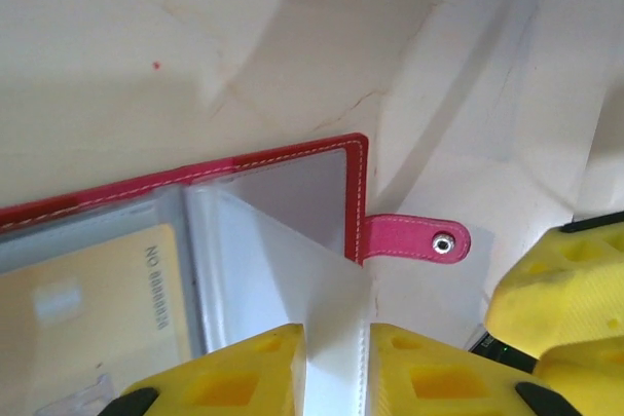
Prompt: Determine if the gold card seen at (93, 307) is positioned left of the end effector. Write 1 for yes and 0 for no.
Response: 1

